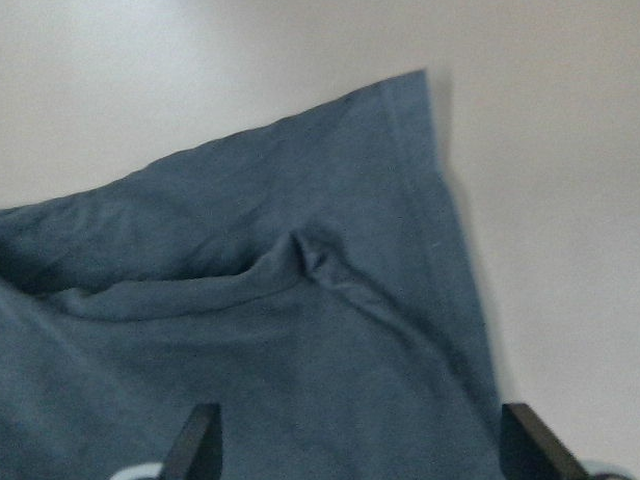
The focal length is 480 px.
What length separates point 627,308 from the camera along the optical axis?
234 millimetres

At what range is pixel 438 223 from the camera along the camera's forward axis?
0.887 ft

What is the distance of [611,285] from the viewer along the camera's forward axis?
0.237m

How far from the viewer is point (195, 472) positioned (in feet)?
0.384

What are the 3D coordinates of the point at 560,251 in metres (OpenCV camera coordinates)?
(0.123, 0.006, 0.245)

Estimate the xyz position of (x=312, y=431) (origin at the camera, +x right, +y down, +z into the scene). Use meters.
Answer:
(-0.004, 0.104, 0.262)

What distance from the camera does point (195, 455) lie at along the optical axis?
12.0 centimetres

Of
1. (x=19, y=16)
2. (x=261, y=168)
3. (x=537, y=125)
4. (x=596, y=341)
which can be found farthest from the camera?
(x=19, y=16)

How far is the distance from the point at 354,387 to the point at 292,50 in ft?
0.702

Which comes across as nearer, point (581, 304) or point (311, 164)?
point (581, 304)

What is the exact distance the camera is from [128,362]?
0.940 ft

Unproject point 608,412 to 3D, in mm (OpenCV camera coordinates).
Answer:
(136, 82, 225)

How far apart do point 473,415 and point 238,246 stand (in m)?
0.162

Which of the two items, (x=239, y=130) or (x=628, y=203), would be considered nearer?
(x=628, y=203)

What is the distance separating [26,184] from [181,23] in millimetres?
154

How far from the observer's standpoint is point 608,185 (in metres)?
0.249

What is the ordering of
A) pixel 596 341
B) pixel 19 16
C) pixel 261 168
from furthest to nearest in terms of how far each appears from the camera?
1. pixel 19 16
2. pixel 261 168
3. pixel 596 341

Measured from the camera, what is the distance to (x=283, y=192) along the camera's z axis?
0.968 ft

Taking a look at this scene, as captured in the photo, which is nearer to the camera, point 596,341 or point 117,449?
point 596,341

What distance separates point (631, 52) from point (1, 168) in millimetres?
407

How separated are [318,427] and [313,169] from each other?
14.8 centimetres

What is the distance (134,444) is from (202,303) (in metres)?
0.090

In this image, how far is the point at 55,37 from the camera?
361 millimetres
